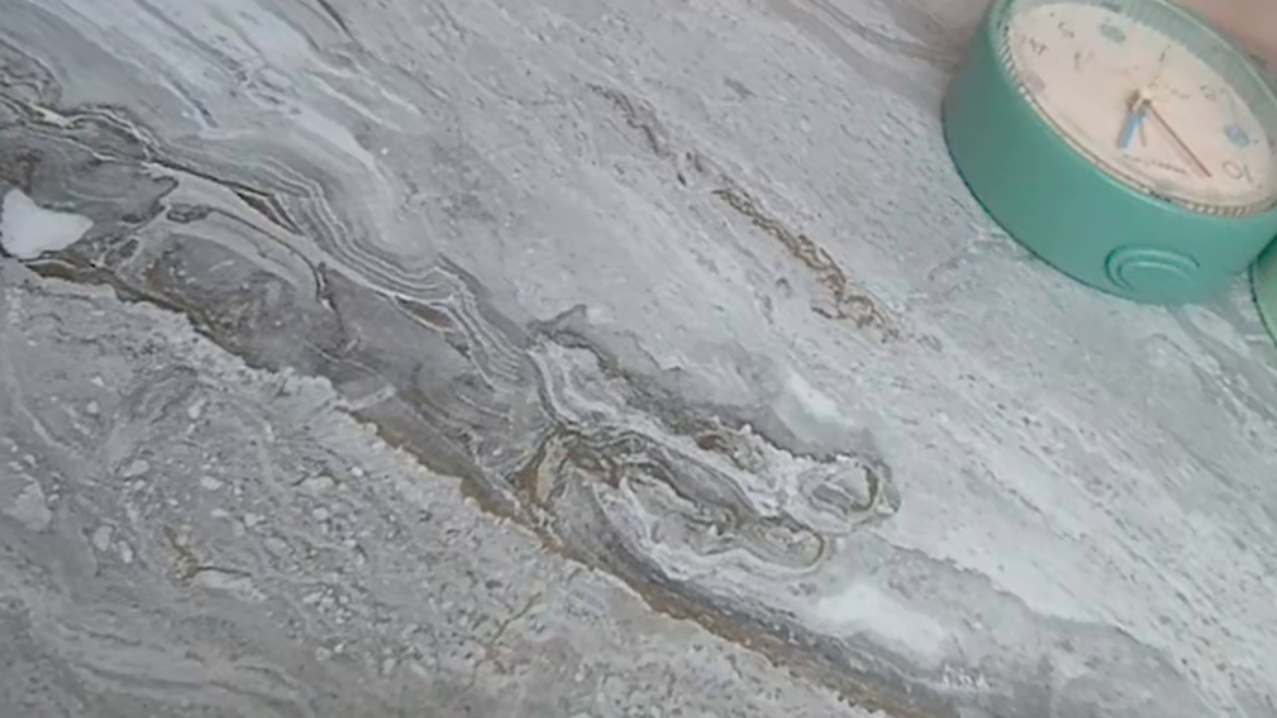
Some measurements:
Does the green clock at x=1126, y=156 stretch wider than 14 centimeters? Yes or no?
No.
